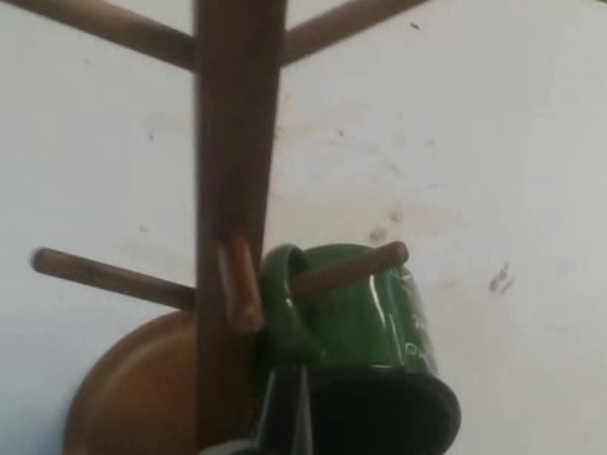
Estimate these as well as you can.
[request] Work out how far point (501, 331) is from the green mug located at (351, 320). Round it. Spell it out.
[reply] nineteen centimetres
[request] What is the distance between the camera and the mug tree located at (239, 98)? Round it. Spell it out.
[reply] twenty-five centimetres
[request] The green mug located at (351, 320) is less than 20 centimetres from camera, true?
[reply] no
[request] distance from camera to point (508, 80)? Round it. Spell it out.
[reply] sixty-five centimetres
